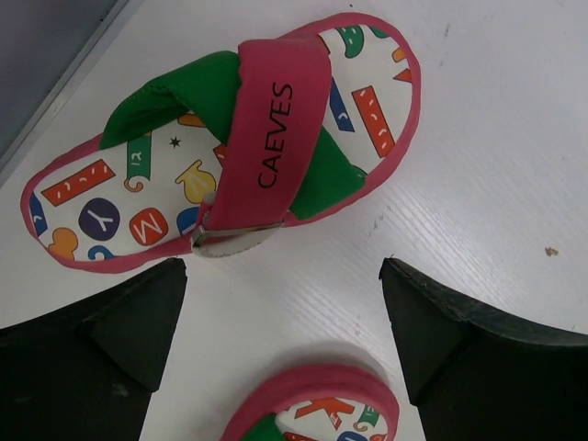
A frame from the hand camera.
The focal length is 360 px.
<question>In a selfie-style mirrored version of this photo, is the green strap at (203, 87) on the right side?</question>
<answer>yes</answer>
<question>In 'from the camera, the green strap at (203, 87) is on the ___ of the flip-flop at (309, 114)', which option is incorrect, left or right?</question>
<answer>right</answer>
